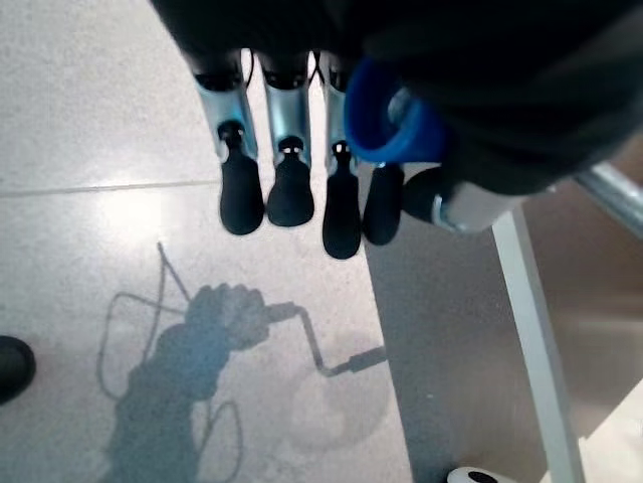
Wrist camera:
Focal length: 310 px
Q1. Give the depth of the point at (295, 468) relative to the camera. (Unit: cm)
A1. Approx. 42.7 cm

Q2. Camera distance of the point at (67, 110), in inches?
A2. Approx. 14.2 in

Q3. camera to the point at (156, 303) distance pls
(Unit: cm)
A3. Approx. 37.7 cm

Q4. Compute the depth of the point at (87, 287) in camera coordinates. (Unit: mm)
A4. Approx. 348 mm

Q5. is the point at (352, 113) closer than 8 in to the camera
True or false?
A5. True

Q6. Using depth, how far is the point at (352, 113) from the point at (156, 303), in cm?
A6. Approx. 37.0 cm

